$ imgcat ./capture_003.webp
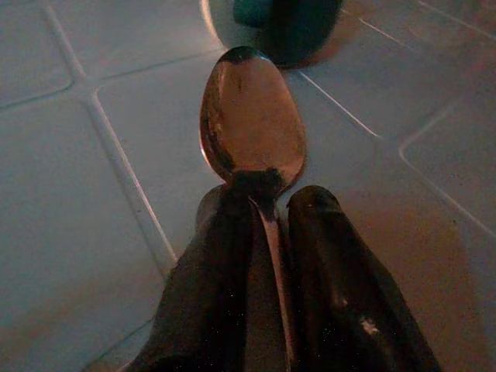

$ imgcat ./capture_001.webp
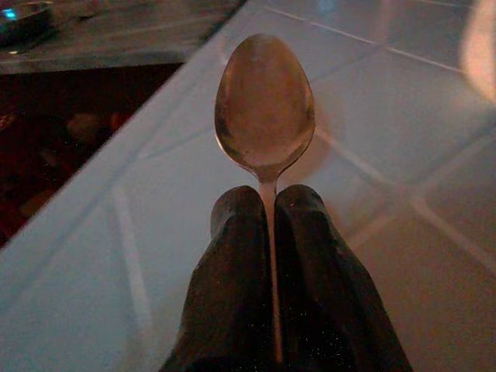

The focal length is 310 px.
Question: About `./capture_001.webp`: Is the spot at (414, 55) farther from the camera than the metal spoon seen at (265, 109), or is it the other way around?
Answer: That would be the spot at (414, 55).

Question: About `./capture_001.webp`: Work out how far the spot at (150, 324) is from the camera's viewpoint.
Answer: Its depth is about 10.4 cm.

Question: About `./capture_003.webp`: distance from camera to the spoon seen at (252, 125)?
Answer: About 12.6 cm.

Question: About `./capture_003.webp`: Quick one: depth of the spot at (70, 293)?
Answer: Looks like 8.5 cm.

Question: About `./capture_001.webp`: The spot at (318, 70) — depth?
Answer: Around 23.8 cm.

